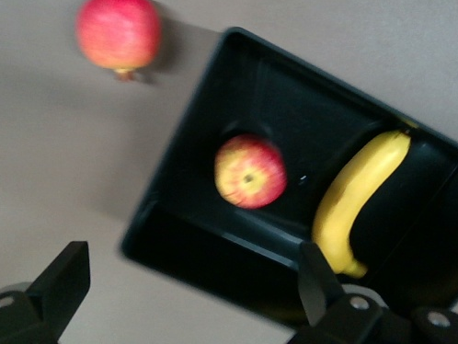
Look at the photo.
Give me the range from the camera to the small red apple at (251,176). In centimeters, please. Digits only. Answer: 34.8
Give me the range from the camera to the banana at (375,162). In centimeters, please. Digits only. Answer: 37.0
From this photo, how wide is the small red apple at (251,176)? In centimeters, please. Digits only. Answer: 7.1
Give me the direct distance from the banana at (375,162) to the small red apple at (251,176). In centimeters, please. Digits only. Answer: 13.4
